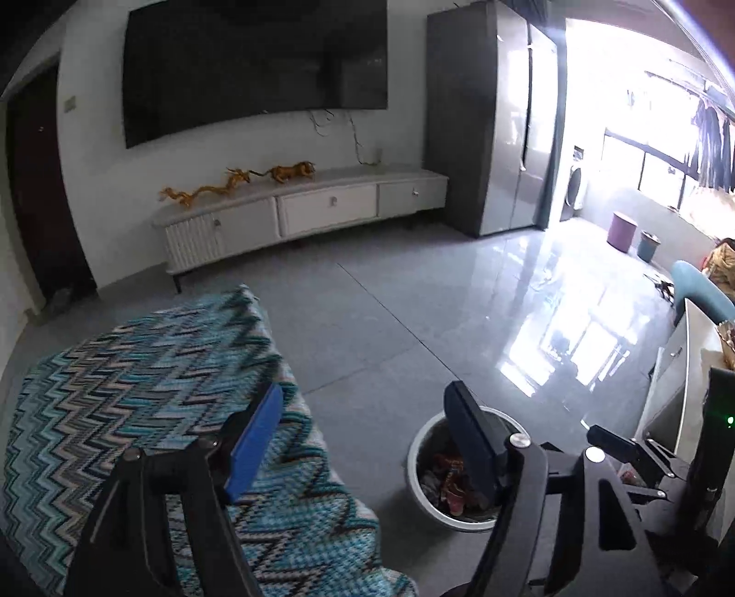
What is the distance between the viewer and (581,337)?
3.386 ft

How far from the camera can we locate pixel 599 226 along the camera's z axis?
2561mm

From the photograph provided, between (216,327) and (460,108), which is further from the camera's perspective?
(460,108)

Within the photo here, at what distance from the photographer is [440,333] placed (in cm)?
105.9

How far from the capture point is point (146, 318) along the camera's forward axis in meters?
0.371

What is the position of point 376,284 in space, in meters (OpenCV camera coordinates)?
(0.063, -0.113, 1.317)

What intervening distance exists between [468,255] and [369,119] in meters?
1.090

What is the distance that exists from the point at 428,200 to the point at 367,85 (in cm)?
88.3

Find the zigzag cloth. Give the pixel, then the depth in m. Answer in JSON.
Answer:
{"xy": [137, 413], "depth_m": 0.239}

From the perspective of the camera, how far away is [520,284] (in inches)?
53.83

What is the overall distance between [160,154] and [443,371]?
1.681 metres

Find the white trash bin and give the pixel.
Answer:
(423,464)

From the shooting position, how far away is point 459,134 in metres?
1.539

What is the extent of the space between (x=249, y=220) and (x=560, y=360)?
154.9 cm

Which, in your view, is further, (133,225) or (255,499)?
(133,225)

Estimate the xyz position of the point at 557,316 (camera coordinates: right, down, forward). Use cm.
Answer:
(95.4, 3.7, 115.2)

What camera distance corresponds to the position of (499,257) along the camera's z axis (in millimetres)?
1603

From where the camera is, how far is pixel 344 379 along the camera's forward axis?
0.879 metres

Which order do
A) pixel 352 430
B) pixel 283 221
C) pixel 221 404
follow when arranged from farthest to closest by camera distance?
pixel 283 221 > pixel 352 430 > pixel 221 404

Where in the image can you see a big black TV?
[257, 64]
